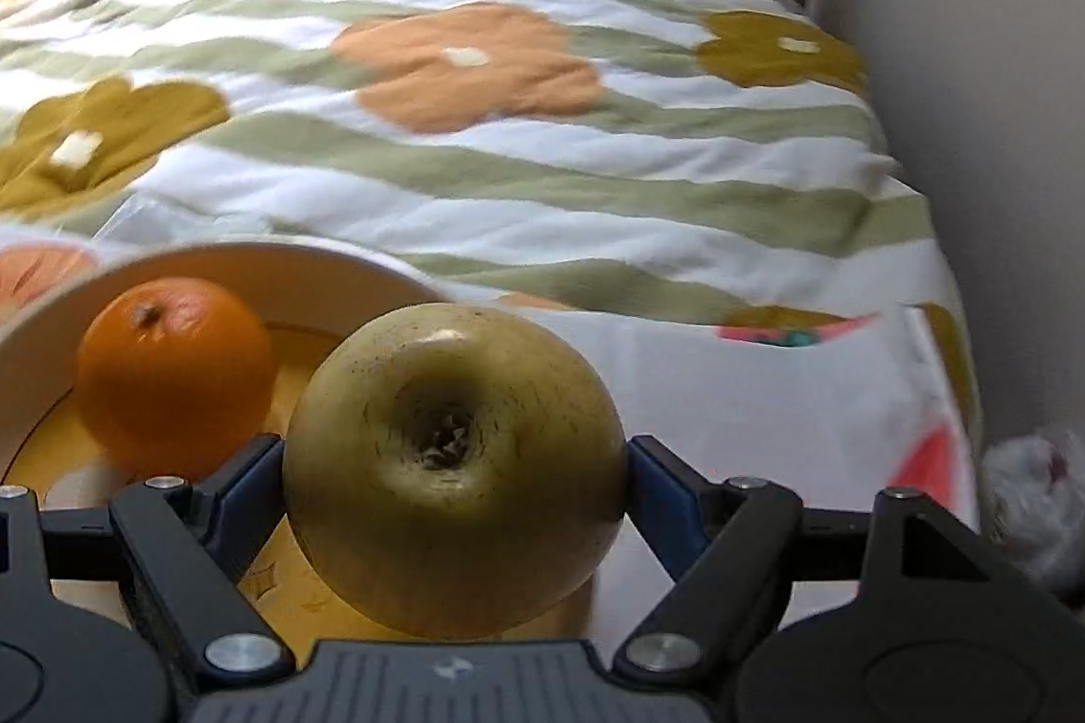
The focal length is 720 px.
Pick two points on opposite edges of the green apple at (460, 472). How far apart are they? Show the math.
True span ≈ 5.9 cm
Edges: (283, 458), (624, 485)
Apparent span = sqrt((624 - 283)^2 + (485 - 458)^2) = 342 px
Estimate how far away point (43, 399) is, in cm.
21.3
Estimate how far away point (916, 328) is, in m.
0.228
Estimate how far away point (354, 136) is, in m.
0.641
